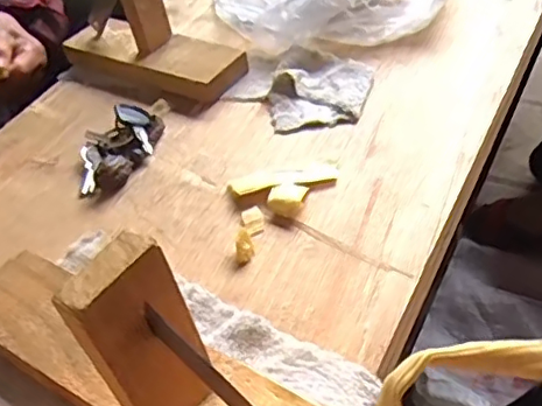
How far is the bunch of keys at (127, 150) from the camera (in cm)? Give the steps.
Edge pixels: (157, 114), (79, 197)
True size ≈ 8.9 cm
Apparent size = √((157 - 79)² + (197 - 114)²) = 114 px
Focal length ≈ 660 px
Distance = focal length · true size / apparent size = 660 · 8.9 / 114 = 51.5 cm
